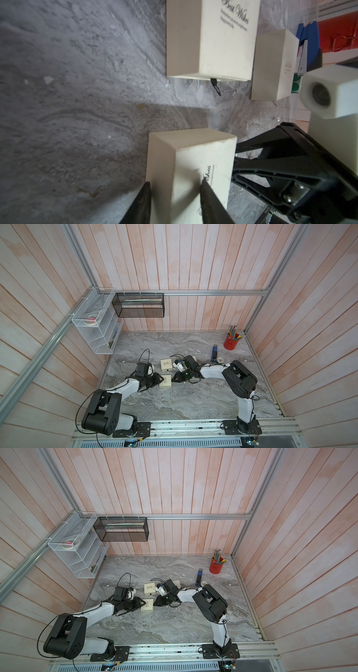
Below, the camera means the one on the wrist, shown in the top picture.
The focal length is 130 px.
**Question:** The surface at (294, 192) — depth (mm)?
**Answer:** The z-distance from the camera to the surface at (294, 192) is 113 mm.

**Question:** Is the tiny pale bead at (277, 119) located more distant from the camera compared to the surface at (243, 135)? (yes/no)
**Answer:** yes

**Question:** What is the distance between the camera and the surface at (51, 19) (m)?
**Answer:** Relative to the camera, the surface at (51, 19) sits at a depth of 0.060 m.

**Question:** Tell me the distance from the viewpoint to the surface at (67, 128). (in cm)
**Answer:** The distance between the lens and the surface at (67, 128) is 6.9 cm.

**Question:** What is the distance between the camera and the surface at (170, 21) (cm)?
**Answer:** Looking through the camera, the surface at (170, 21) is about 9.1 cm away.

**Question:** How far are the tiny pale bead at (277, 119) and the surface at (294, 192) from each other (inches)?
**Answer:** Measured point to point, the tiny pale bead at (277, 119) and the surface at (294, 192) are 11.3 in apart.

